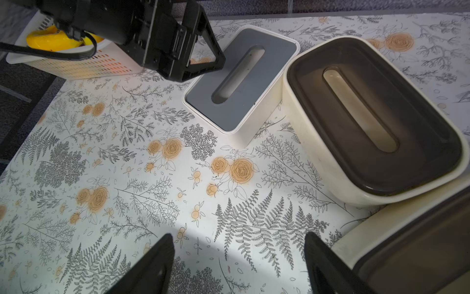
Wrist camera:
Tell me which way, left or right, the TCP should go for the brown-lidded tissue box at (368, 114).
right
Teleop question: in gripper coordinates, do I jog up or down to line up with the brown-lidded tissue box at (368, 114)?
up
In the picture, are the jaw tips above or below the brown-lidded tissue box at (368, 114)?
below
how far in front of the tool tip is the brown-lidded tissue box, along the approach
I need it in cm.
11.8 centimeters
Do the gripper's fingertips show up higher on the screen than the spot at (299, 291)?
yes
